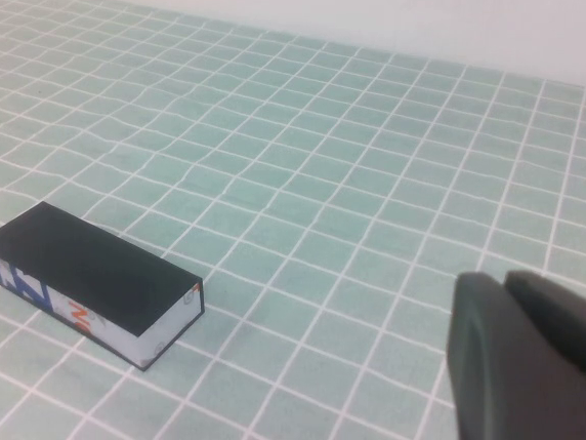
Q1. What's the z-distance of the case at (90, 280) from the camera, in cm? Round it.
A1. Its depth is about 45cm.

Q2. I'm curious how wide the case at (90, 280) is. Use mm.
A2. 74mm or so.

